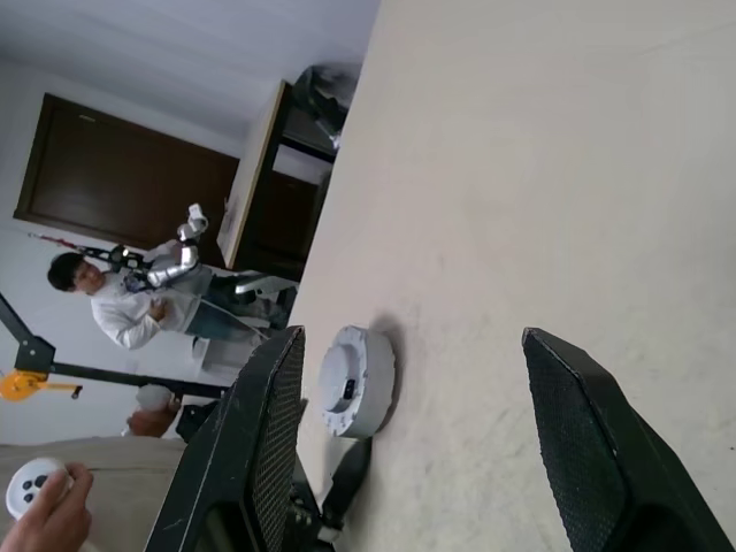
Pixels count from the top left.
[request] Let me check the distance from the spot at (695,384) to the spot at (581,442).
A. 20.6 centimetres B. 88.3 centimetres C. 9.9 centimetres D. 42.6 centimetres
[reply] C. 9.9 centimetres
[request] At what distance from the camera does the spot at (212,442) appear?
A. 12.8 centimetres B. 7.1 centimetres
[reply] B. 7.1 centimetres
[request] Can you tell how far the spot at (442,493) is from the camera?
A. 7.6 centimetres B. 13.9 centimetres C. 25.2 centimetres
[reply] C. 25.2 centimetres
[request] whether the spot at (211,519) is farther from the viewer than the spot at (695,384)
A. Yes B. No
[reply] B. No
